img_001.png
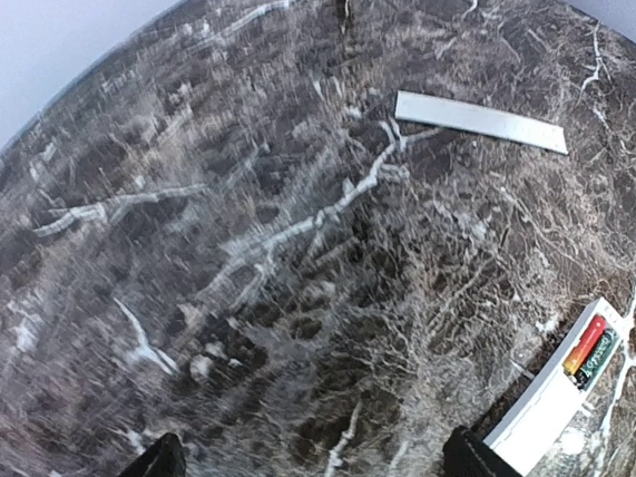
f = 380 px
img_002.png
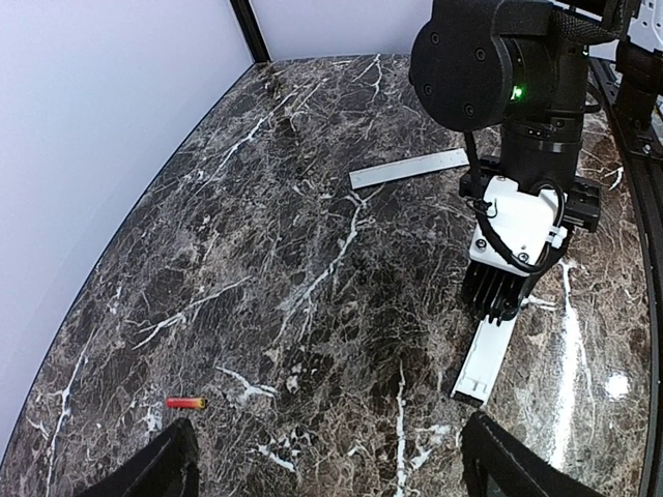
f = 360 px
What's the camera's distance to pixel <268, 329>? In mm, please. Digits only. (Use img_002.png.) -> 344
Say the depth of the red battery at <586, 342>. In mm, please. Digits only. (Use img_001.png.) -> 184
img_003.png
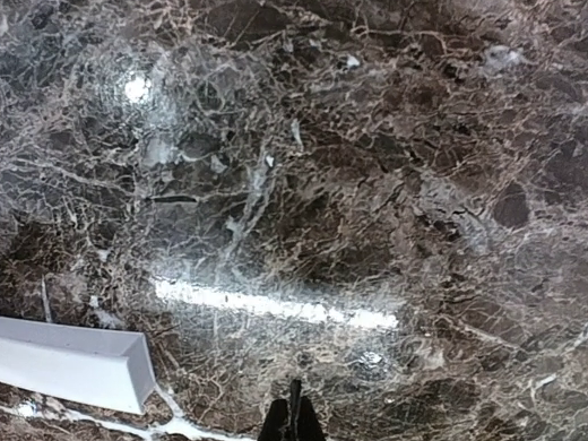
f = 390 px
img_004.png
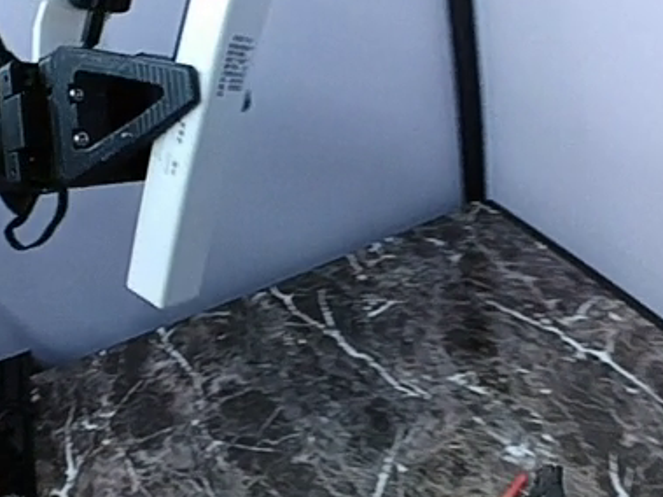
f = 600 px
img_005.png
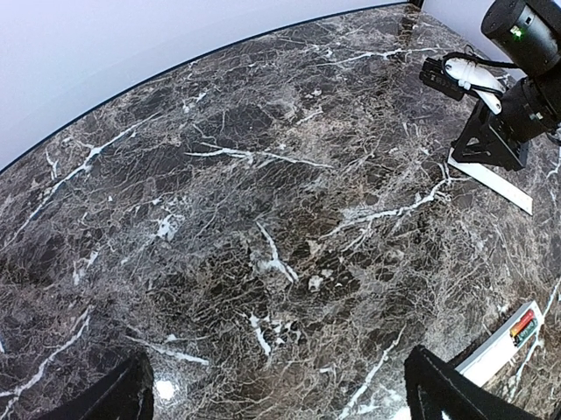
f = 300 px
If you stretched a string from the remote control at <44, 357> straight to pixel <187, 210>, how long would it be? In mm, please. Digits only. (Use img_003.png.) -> 94
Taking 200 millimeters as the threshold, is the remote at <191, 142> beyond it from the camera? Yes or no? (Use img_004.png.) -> Yes
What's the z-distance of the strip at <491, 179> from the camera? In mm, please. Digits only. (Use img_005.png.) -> 328
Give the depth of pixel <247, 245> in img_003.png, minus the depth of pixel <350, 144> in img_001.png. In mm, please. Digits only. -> -142
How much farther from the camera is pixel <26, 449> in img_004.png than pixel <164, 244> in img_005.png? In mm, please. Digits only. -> 315
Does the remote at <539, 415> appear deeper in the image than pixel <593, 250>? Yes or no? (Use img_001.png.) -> No
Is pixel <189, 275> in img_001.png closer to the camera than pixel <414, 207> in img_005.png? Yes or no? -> Yes
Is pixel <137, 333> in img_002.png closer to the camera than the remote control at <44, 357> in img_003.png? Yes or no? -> No
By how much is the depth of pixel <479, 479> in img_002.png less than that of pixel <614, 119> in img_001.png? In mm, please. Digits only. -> 207
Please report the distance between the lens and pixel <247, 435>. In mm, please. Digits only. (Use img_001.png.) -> 198
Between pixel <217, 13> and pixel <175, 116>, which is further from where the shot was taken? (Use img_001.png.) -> pixel <217, 13>
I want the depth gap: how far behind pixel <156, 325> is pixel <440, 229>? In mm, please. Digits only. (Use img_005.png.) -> 45
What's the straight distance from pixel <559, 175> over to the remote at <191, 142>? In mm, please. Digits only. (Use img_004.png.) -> 639
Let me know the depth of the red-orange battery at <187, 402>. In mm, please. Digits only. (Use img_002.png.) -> 306
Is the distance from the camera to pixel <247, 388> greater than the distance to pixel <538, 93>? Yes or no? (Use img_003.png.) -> Yes
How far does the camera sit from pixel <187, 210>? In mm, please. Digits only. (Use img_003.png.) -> 142
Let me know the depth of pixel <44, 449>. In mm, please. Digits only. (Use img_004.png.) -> 608
